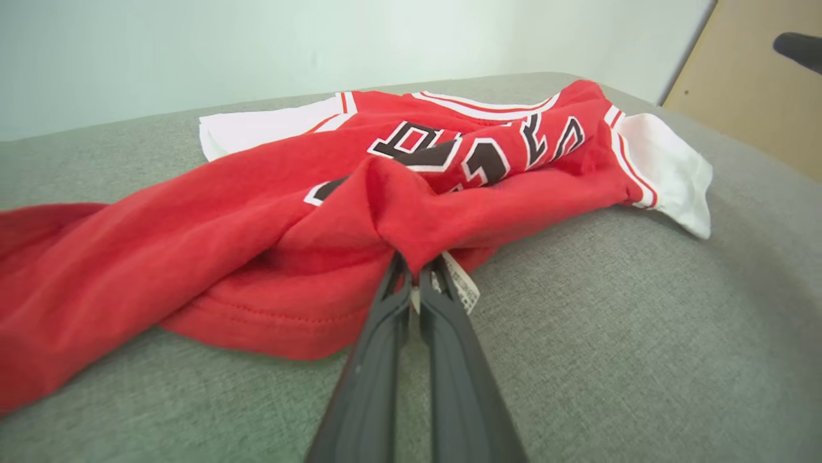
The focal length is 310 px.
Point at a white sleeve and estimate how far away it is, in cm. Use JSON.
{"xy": [235, 132], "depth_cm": 21.8}
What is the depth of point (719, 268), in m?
0.202
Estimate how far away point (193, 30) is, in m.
0.376
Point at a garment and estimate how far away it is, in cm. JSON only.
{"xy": [238, 254], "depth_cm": 11.7}
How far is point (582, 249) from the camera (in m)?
0.190
